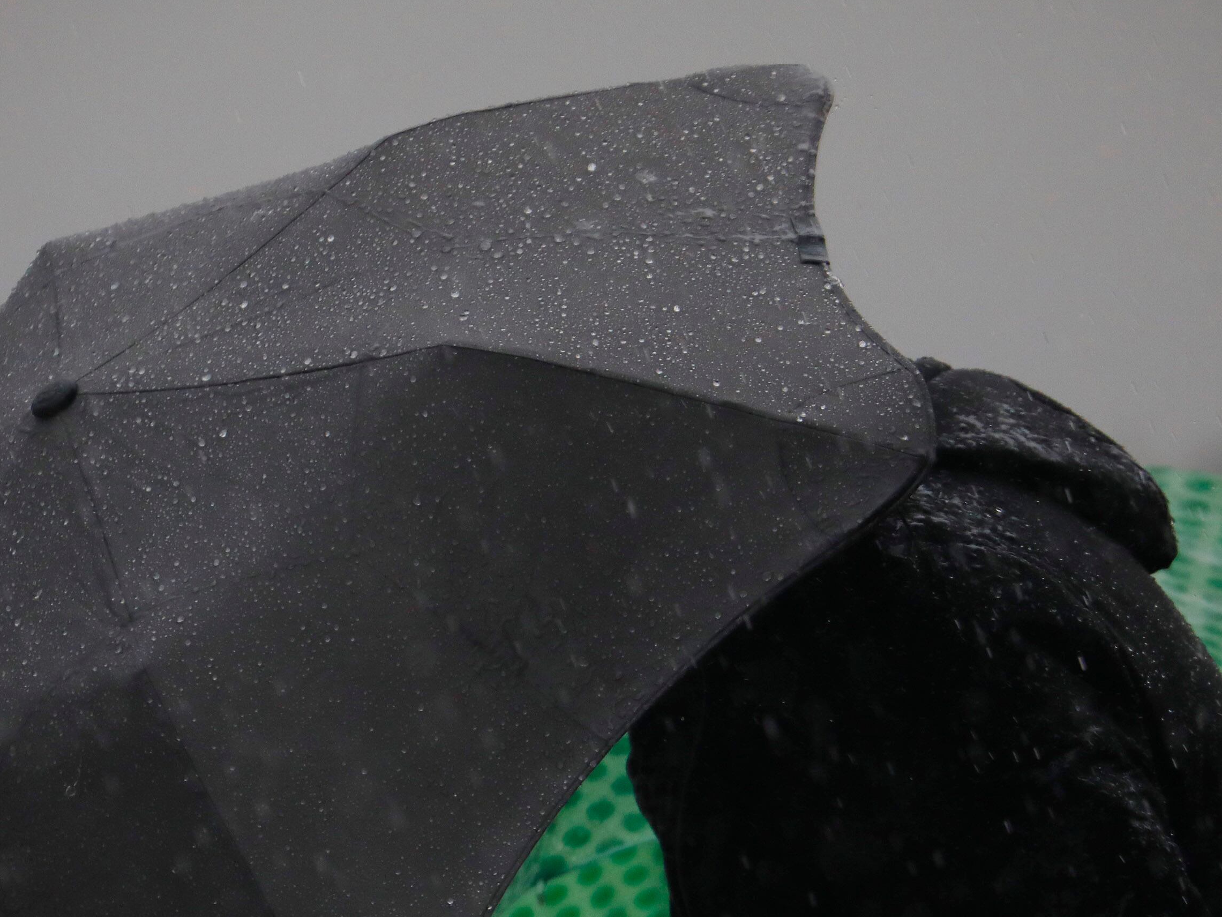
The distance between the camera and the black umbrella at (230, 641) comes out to 1.5 meters.
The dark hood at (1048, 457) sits 1.7 meters from the camera.
